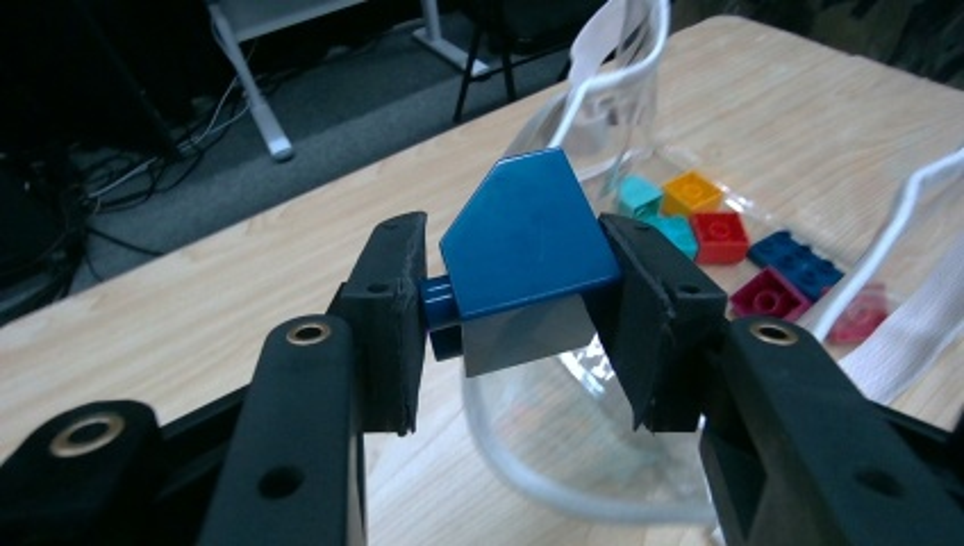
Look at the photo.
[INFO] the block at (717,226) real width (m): 0.032
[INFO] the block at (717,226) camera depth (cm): 33.8
